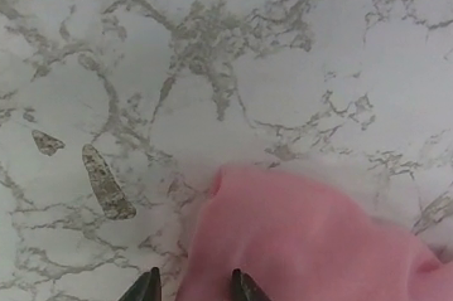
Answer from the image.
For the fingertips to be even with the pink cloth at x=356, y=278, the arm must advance 0.007 m.
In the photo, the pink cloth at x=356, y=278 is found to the right of the gripper.
